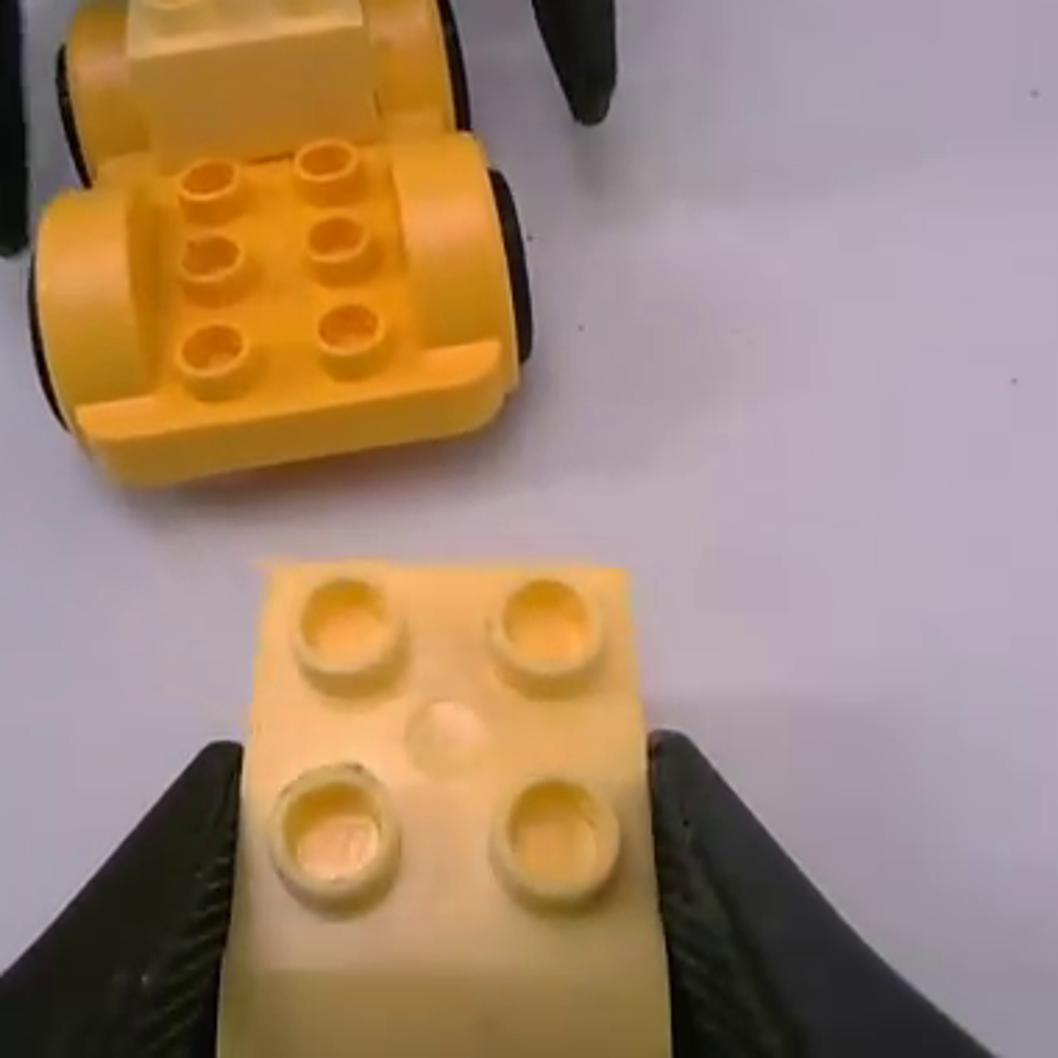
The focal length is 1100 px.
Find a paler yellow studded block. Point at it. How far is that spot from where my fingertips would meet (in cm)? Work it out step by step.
Where the fingertips would meet: pixel (442, 803), depth ≈ 9.5 cm
Paler yellow studded block: pixel (446, 847), depth ≈ 8.0 cm
Forward = object depth - fingertip depth = 8.0 - 9.5 = -1.5 cm
Right of the fingertips ≈ 0.0 cm
Down from the fingertips ≈ -0.2 cm
Straight-line distance = sqrt(forward^2 + right^2 + down^2) = sqrt((-1.5)^2 + 0.0^2 + (-0.2)^2) = 1.5 cm
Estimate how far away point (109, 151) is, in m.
0.158
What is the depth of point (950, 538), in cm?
12.9
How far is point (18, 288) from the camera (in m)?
0.172
